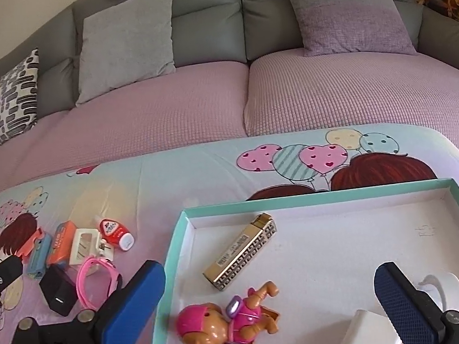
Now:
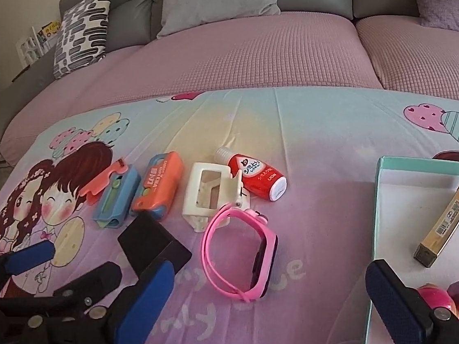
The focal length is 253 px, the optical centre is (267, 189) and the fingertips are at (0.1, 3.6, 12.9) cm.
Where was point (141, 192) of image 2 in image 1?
[52, 251]
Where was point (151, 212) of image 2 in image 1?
[56, 265]
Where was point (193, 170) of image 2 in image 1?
[75, 234]
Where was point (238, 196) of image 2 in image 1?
[99, 249]
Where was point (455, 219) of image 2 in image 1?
[237, 250]
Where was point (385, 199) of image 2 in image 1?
[197, 241]
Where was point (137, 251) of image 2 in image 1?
[48, 291]
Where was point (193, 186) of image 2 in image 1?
[75, 245]
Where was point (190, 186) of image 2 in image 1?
[73, 245]
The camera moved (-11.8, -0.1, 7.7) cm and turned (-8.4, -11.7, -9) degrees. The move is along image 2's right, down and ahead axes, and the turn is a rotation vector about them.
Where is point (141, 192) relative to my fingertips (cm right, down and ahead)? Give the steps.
Same point in image 1: (52, 251)
Lens distortion: too large to triangulate
Estimated depth ≈ 21.2 cm
Right of the camera ≈ -11.6 cm
Down from the camera ≈ 0.3 cm
From the fingertips = (right, down, depth) − fingertips = (-11.6, 0.3, 21.2) − (0.1, 3.6, 12.9) = (-11.7, -3.3, 8.3) cm
Would closing now pinch that exact spot? no
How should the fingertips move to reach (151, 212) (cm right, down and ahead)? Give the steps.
Same point in image 1: (56, 265)
Lens distortion: too large to triangulate
Estimated depth ≈ 19.9 cm
Right of the camera ≈ -9.9 cm
Down from the camera ≈ 2.0 cm
From the fingertips = (right, down, depth) − fingertips = (-9.9, 2.0, 19.9) − (0.1, 3.6, 12.9) = (-10.0, -1.6, 7.0) cm
Would closing now pinch that exact spot? no
